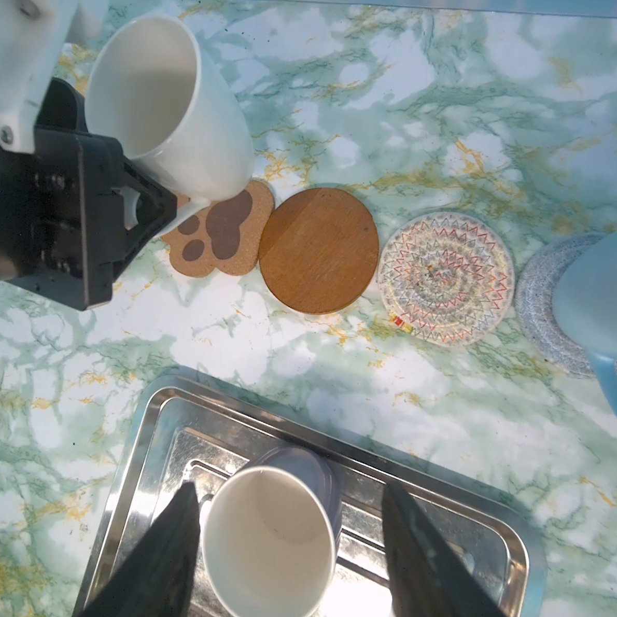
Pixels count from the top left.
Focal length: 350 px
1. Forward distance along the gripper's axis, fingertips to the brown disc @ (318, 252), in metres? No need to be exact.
Roughly 0.24 metres
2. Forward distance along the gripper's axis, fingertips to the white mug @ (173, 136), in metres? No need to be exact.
Roughly 0.14 metres
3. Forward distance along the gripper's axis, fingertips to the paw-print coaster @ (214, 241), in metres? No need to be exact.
Roughly 0.27 metres
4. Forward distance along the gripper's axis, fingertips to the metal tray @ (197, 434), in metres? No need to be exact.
Roughly 0.18 metres
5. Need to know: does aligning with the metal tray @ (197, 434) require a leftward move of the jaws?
Yep
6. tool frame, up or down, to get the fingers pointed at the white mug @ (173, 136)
Up
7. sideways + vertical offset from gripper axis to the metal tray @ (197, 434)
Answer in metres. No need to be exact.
Left 0.08 metres / down 0.16 metres
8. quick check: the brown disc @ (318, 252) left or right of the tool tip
Right
